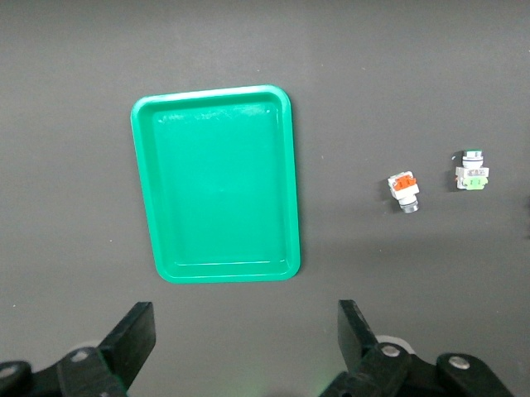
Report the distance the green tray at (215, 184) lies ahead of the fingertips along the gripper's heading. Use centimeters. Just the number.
41.0
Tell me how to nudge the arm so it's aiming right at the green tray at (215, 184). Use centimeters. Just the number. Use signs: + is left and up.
(8.2, 5.7)
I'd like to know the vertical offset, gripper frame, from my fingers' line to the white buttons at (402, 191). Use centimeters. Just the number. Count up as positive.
4.9
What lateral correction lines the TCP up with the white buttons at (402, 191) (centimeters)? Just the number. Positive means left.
-22.5
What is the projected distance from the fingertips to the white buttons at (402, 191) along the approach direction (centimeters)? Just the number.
35.2
